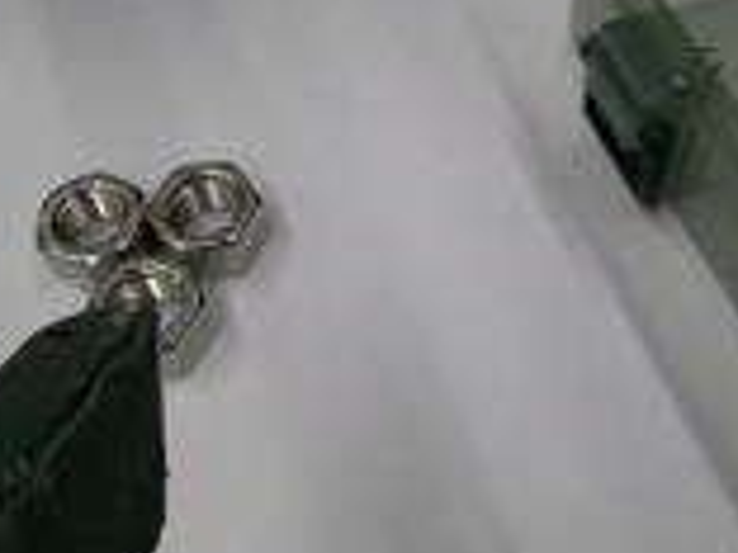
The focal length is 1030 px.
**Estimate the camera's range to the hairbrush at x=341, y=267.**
I can't spot any hairbrush.

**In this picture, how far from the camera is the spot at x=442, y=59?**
approx. 9.3 inches

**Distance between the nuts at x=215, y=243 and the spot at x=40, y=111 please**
approx. 2.6 inches

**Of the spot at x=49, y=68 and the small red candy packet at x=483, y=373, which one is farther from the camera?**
I don't see any small red candy packet in this image.

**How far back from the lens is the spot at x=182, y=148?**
approx. 9.0 inches

